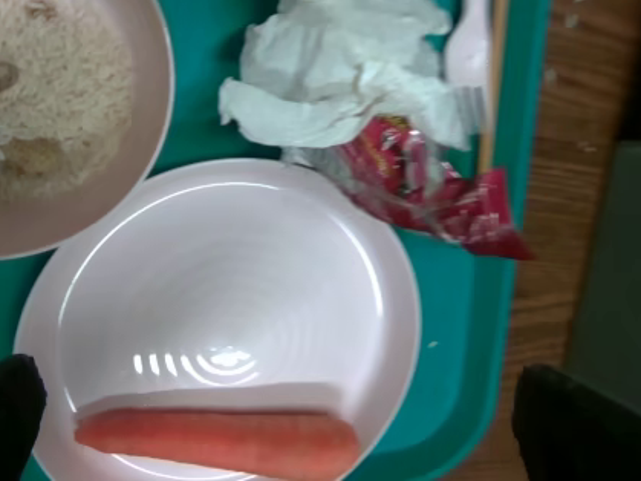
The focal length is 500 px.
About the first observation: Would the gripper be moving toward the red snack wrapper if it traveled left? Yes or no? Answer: no
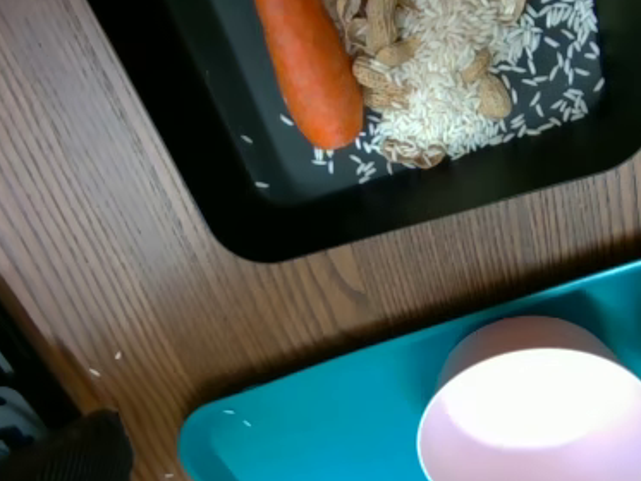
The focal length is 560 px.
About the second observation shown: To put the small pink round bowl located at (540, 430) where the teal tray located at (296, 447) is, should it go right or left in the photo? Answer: left
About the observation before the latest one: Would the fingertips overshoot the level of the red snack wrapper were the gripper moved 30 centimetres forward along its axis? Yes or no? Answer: yes
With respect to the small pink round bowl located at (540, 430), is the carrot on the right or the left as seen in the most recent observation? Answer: left
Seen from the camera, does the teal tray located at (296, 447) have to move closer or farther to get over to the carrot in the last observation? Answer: closer
